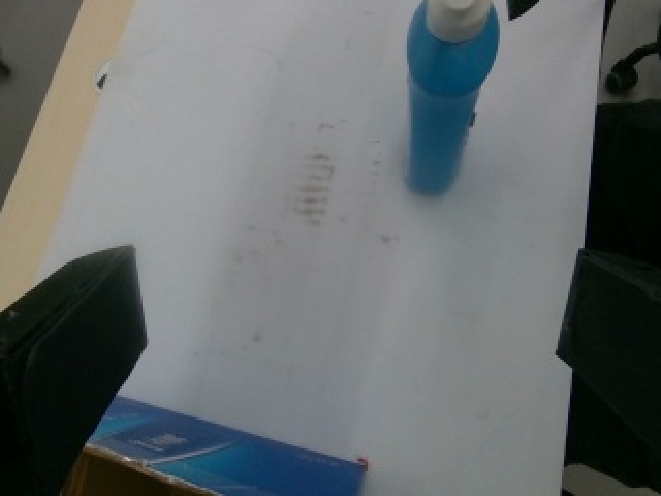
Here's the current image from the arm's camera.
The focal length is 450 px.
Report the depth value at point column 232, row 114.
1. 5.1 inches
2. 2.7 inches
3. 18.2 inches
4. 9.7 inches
3
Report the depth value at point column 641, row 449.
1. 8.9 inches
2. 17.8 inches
2
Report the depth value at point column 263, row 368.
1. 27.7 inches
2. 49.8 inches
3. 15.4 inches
3
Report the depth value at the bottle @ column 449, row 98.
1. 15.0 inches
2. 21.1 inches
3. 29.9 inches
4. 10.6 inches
4
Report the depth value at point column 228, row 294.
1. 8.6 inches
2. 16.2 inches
2
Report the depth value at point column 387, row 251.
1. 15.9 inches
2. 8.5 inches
1
